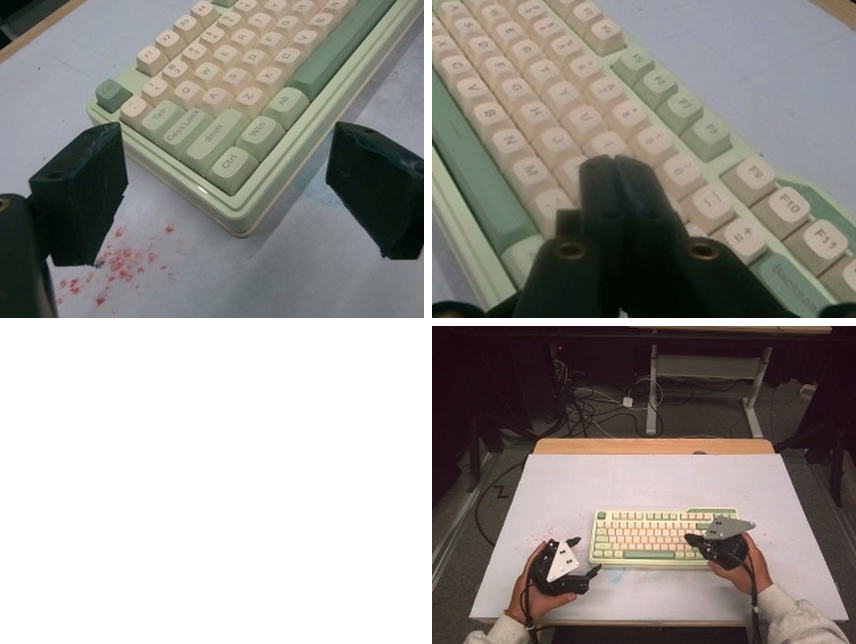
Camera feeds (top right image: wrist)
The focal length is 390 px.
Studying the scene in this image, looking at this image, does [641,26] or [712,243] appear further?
[641,26]

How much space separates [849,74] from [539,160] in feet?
0.89

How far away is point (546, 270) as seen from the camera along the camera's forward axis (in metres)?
0.07

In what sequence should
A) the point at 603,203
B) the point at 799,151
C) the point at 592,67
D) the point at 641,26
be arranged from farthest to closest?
1. the point at 641,26
2. the point at 799,151
3. the point at 592,67
4. the point at 603,203

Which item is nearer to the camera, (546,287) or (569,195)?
(546,287)

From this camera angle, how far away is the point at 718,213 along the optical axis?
0.546 ft

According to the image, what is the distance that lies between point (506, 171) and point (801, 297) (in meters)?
0.12

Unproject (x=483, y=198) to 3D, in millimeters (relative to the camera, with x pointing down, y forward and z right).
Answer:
(16, 147, -64)

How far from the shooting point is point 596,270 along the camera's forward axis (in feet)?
0.22

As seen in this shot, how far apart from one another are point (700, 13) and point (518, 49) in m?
0.18

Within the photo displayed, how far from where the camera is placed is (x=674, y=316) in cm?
7.4

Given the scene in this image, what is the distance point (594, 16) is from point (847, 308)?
0.664 feet

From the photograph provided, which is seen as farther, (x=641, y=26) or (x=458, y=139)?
(x=641, y=26)

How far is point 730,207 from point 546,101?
3.93 inches

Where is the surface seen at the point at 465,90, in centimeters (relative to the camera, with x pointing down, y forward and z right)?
(-3.3, 17.8, -8.5)

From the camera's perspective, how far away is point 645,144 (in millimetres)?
181

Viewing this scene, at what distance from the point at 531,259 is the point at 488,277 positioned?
0.02 meters

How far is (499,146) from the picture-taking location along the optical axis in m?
0.16

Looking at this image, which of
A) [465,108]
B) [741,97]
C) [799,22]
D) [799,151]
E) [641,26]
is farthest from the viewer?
[799,22]

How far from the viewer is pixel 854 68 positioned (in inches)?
13.36

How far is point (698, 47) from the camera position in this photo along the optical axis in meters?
0.31

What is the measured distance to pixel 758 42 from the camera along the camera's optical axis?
0.33 metres

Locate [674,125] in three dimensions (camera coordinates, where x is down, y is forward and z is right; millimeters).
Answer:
(-16, 197, 13)
